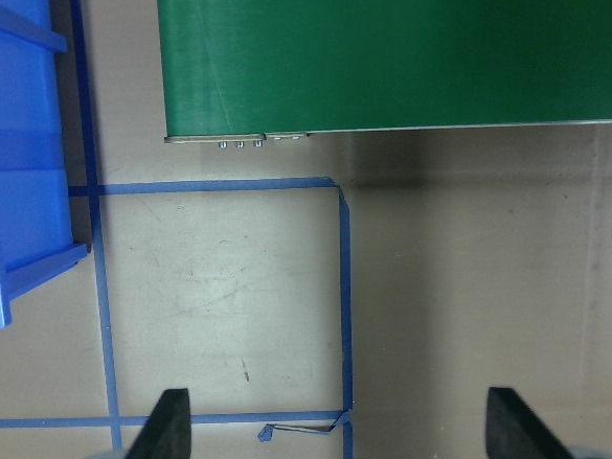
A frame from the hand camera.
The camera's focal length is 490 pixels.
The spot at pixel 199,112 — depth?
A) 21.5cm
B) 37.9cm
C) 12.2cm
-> B) 37.9cm
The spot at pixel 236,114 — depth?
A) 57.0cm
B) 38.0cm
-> B) 38.0cm
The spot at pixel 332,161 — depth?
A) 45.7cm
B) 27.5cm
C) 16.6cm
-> A) 45.7cm
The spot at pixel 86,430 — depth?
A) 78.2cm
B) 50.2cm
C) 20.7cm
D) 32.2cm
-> B) 50.2cm
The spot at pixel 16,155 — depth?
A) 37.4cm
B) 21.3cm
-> A) 37.4cm
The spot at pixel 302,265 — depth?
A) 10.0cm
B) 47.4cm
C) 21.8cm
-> B) 47.4cm
